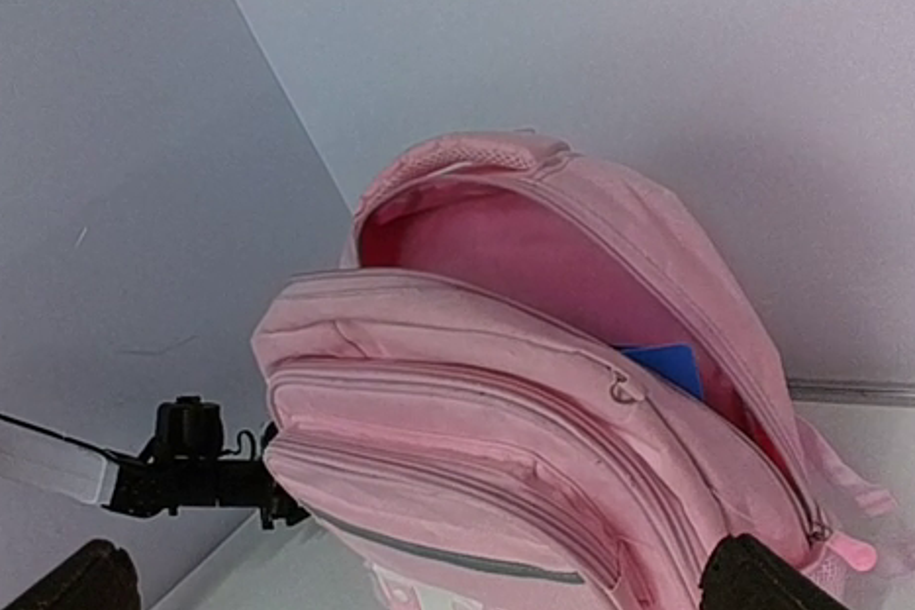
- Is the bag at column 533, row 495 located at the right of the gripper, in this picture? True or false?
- True.
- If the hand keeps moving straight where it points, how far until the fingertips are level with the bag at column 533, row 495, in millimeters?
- That'd be 121 mm.
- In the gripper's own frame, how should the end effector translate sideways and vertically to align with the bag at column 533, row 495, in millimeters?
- It's 41 mm right and 115 mm down.
